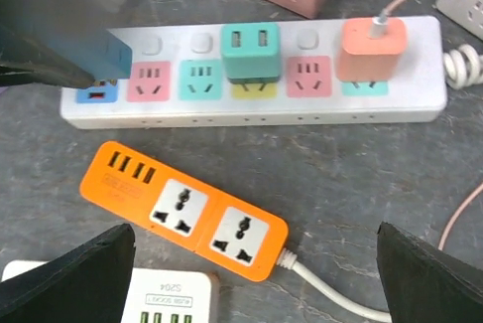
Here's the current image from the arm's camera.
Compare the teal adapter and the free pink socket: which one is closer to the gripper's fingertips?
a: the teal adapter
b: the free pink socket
a
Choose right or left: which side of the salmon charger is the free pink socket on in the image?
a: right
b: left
b
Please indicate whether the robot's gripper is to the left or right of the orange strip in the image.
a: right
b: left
a
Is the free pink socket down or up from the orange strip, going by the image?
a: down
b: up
b
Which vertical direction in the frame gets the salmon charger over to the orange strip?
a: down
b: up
a
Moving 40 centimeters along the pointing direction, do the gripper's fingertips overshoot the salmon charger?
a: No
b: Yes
b
